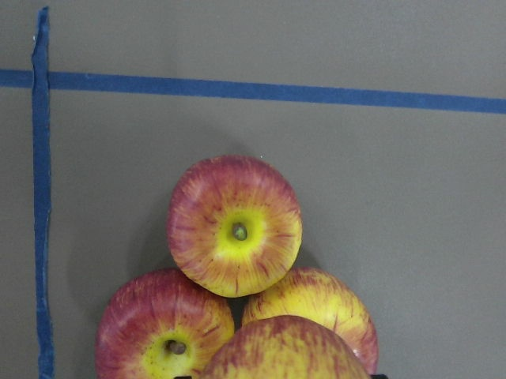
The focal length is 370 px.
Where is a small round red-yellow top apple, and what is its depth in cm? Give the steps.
Pixel: (234, 223)
Endpoints: (234, 155), (234, 296)
Apparent size = 296 - 155 = 141 px
Actual size ≈ 6.7 cm
Distance from the camera = focal length · actual size / apparent size = 370 · 6.7 / 141 = 17.6 cm
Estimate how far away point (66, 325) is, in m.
0.222
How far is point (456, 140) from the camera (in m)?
0.240
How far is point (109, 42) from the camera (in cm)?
21.0
